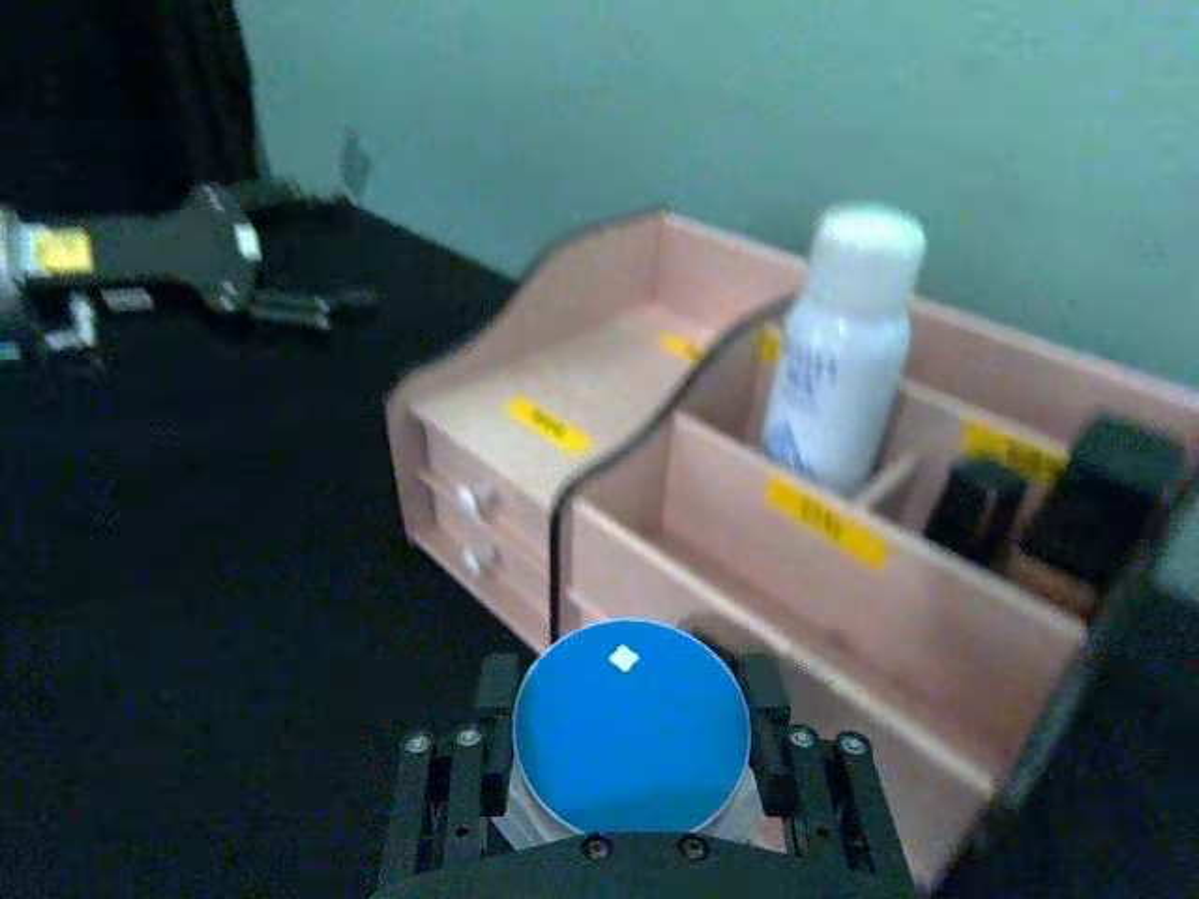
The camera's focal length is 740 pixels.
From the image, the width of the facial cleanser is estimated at 42 mm.
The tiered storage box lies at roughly 375 mm from the camera.
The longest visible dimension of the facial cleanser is 100 mm.
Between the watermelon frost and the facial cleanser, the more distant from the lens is the facial cleanser.
